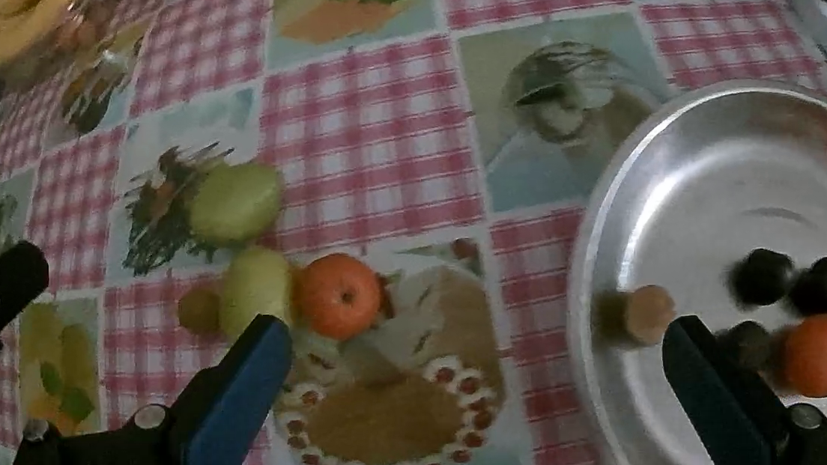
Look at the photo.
To tow the plate located at (626, 201) further from the centre of the photo, which side of it should the rope be tied to, right or left?
Answer: right
Was the camera aimed too far left to have the plate located at (626, 201) centred?
Answer: yes
